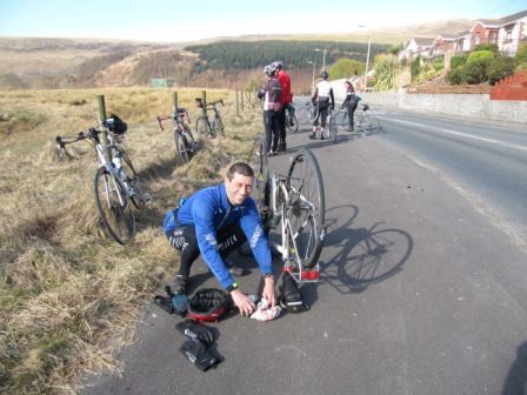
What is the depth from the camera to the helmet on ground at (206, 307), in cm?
337.5
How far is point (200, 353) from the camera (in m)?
2.877
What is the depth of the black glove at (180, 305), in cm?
338.1
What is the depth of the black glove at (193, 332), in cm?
313.5
